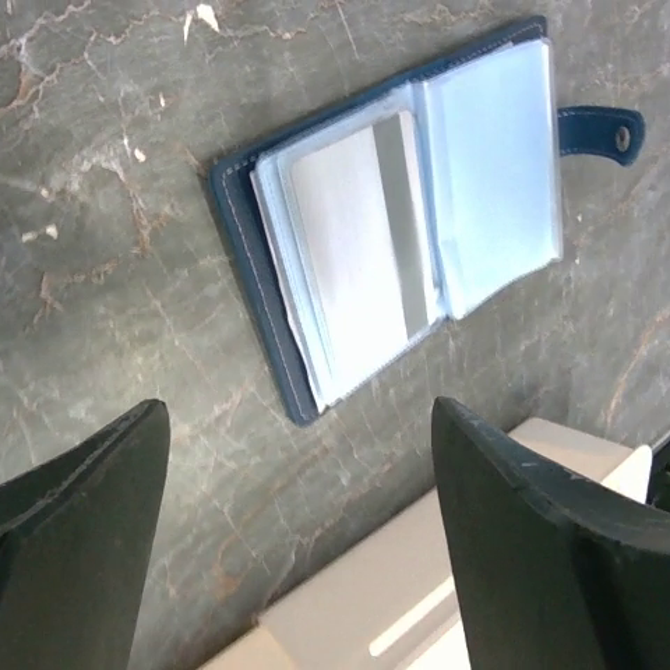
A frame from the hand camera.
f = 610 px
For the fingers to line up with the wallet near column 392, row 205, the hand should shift 3.3 centimetres right.
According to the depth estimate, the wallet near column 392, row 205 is 21.1 centimetres from the camera.
